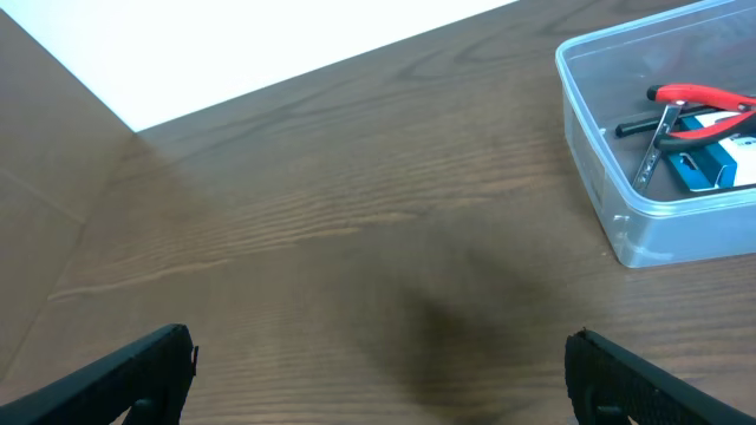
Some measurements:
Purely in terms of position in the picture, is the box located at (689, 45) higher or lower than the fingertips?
higher

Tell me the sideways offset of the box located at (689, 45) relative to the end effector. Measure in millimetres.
right by 259 millimetres

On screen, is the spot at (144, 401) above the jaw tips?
no

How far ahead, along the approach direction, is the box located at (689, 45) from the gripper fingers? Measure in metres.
approx. 0.279 metres

